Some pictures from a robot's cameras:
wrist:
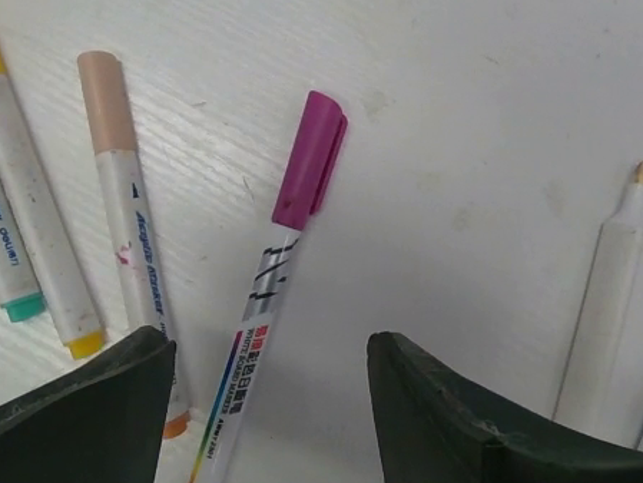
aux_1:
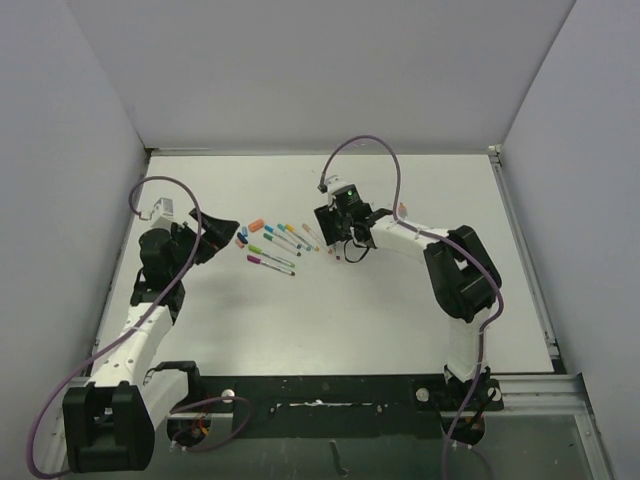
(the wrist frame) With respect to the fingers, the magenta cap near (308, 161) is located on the right.
